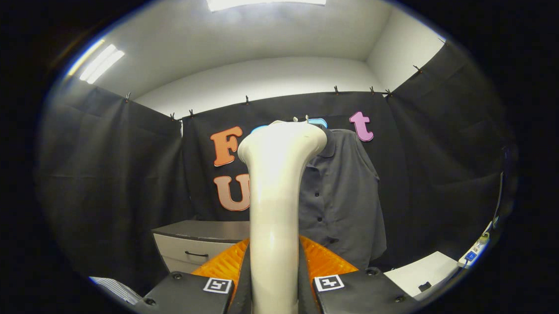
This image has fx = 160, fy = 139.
The real-world distance between the spot at column 315, row 226 and the spot at column 286, row 280 is approximately 47 cm.
Of the spot at column 315, row 226 and the spot at column 253, row 227, the more remote from the camera is the spot at column 315, row 226.
Measured from the camera, the spot at column 194, row 240 is 49 cm away.
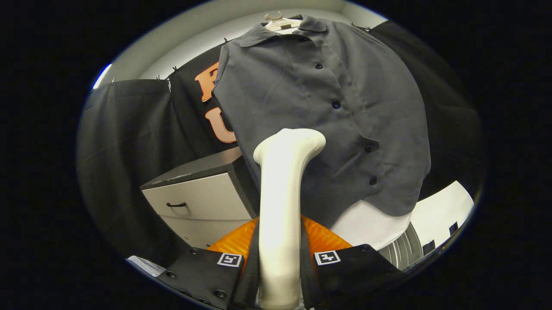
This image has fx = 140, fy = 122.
The real-world distance between the spot at column 251, row 117 and the spot at column 174, row 151 is approximately 95 cm.
Of the spot at column 334, row 99 and the spot at column 331, row 196, the more remote from the camera is the spot at column 331, row 196.
Measured from the camera, the spot at column 174, row 151 is 84 cm away.
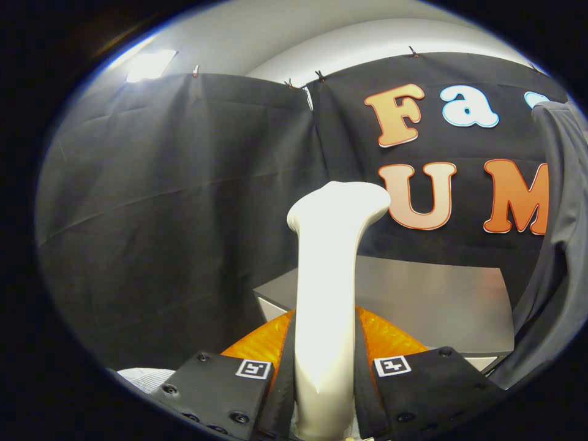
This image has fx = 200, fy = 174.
The real-world distance between the spot at column 431, row 125 and the spot at column 381, row 152 is approximately 28 cm.
Of the spot at column 398, row 195 and the spot at column 431, row 125, the more remote from the camera is the spot at column 398, row 195.
Measured from the camera, the spot at column 350, row 92 is 79 cm away.
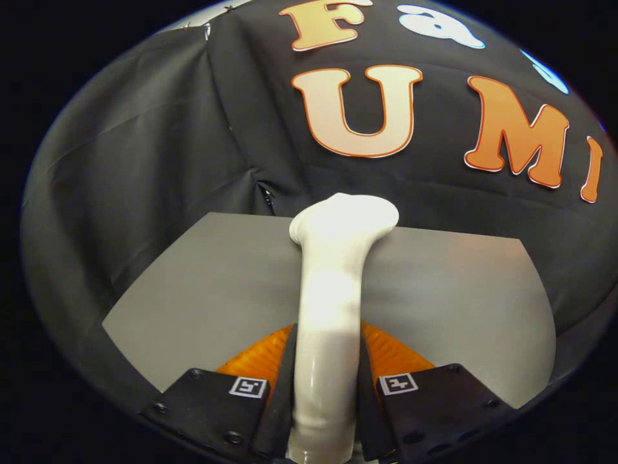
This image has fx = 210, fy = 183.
The real-world distance between the spot at column 192, row 268 and the spot at column 443, row 194 is approximately 62 cm.
Of the spot at column 427, row 107 and the spot at column 363, row 303, the more remote from the camera is the spot at column 427, row 107.
Measured from the camera, the spot at column 192, row 268 is 24 cm away.
